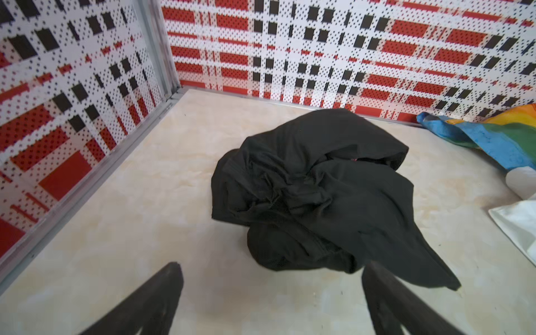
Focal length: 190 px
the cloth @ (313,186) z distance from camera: 211 millimetres
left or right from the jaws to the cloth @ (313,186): right
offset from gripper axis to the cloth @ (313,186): right by 50 millimetres and down by 26 millimetres
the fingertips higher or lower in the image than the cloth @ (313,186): lower
